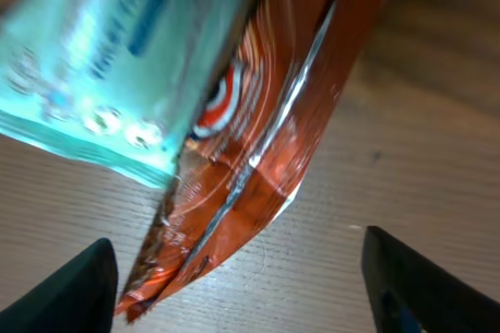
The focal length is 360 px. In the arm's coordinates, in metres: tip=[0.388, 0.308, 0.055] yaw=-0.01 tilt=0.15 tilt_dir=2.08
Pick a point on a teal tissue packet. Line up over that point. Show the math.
Teal tissue packet: pixel (84, 81)
Where the gripper would land: (237, 204)
Gap right in the picture ≈ -0.047 m
Gap up in the picture ≈ 0.045 m
Picture right, in the arm's axes = (cos(yaw), sin(yaw)) = (cos(-0.01), sin(-0.01)) = (1.000, -0.010)
Picture up, in the arm's axes = (-sin(yaw), cos(yaw)) = (0.010, 1.000)
Move = gap right * picture right + gap up * picture up = -0.047 * (1.000, -0.010) + 0.045 * (0.010, 1.000) = (-0.047, 0.045) m
Goal = tip + move = (0.388, 0.308) + (-0.047, 0.045) = (0.341, 0.353) m
Length of the move = sqrt((-0.047)^2 + 0.045^2) = 0.065 m
Lined up to begin with (within 0.02 m)? 0.065 >= 0.02, so no
